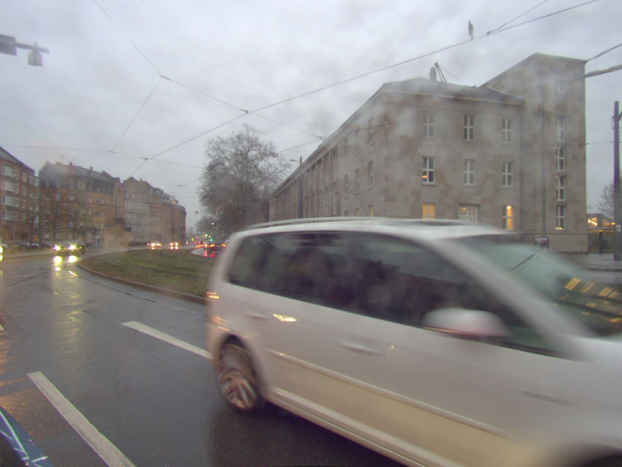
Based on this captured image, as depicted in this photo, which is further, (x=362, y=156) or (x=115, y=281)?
(x=362, y=156)

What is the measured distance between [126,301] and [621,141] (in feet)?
86.0

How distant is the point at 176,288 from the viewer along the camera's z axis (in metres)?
11.1

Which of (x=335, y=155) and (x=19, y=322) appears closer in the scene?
(x=19, y=322)

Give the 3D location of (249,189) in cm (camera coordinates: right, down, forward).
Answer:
(-884, -617, 5595)

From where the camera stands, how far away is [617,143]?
21882 mm

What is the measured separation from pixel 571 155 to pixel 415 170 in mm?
13145

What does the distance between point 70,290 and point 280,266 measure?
10986 mm

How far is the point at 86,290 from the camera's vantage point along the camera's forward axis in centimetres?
1197

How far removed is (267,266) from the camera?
10.8ft

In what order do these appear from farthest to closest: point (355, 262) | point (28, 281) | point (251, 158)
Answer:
point (251, 158) → point (28, 281) → point (355, 262)

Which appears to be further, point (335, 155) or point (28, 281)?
point (335, 155)

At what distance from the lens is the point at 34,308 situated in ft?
28.4

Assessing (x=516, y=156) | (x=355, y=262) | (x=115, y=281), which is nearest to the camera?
(x=355, y=262)

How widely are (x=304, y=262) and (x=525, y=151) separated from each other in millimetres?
33692

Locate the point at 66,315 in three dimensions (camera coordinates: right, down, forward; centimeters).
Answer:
(-485, 158, 776)

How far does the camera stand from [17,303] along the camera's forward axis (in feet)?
30.4

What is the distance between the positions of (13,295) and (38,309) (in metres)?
3.36

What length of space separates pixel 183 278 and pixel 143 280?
4.41 feet

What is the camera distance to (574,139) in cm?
3127

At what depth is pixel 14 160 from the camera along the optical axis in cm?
7957

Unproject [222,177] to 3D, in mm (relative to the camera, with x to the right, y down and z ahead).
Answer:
(-12592, -7685, 55165)

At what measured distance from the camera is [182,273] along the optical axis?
16.5 m
